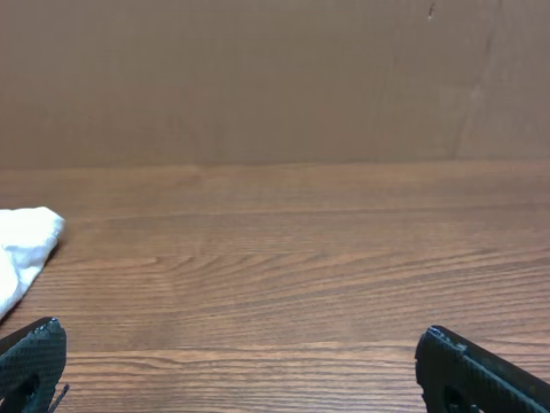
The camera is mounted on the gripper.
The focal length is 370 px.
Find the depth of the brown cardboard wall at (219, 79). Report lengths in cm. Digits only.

53.9

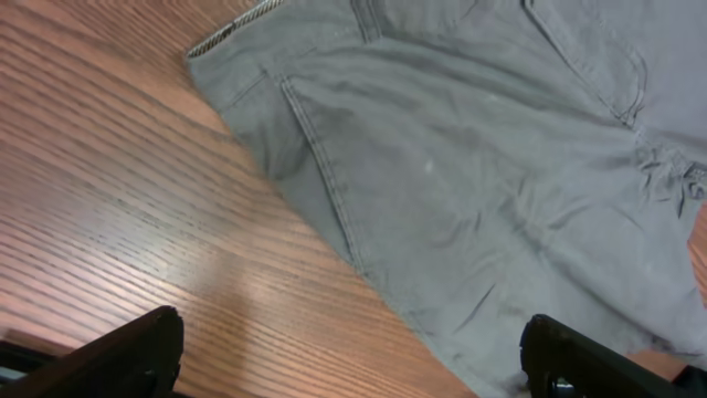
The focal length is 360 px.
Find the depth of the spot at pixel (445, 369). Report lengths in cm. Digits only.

35.1

